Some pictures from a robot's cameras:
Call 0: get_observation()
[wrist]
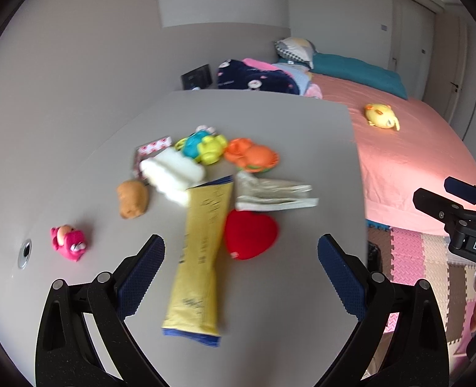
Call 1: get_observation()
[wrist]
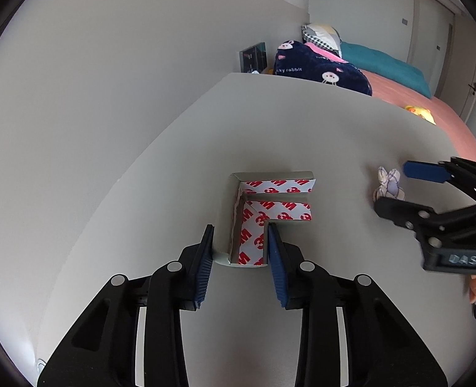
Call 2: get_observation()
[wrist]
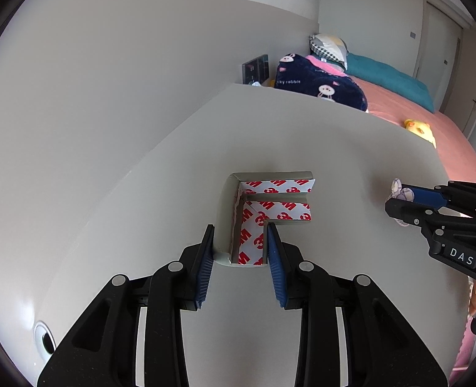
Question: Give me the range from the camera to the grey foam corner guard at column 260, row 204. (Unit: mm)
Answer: About 126 mm

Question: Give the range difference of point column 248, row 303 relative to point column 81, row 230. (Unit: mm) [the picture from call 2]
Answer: About -42 mm

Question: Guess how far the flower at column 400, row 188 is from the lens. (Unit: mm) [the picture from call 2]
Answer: About 132 mm

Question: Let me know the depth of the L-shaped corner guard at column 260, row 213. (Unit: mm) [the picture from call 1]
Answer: About 122 mm

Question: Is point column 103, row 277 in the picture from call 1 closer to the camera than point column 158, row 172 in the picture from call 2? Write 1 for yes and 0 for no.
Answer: 1

